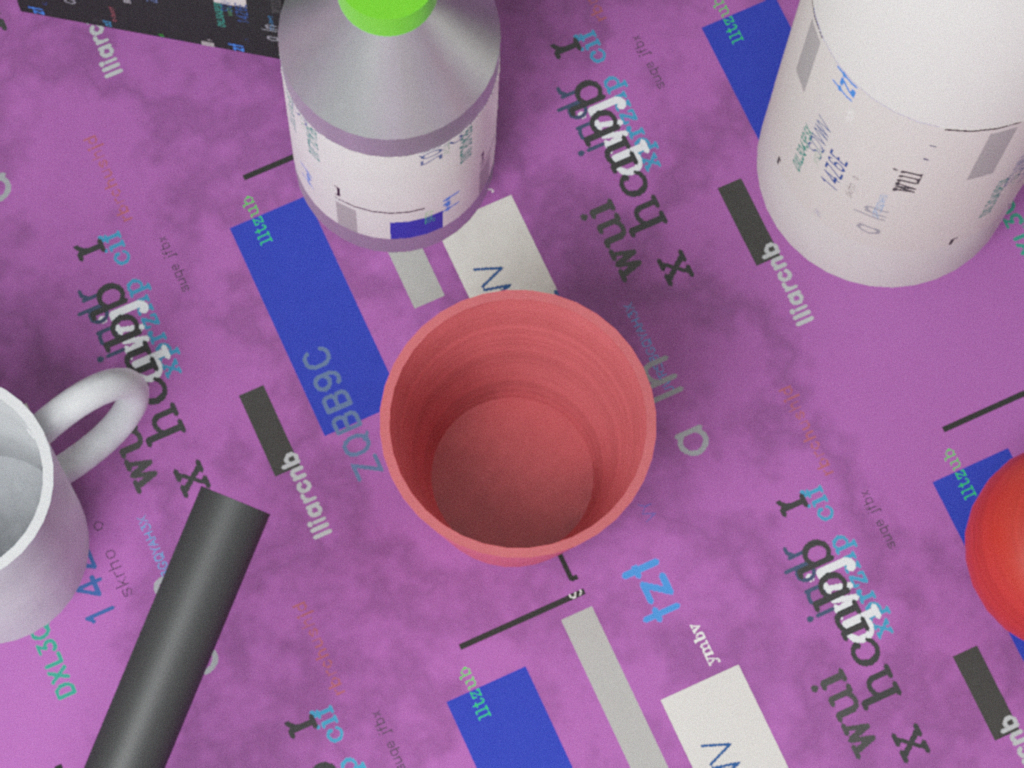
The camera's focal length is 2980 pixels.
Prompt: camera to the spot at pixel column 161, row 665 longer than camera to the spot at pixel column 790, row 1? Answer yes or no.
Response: no

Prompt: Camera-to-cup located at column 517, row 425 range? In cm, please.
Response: 98.9

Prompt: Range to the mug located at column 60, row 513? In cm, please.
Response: 90.9

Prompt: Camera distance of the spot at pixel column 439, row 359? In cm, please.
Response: 94.3

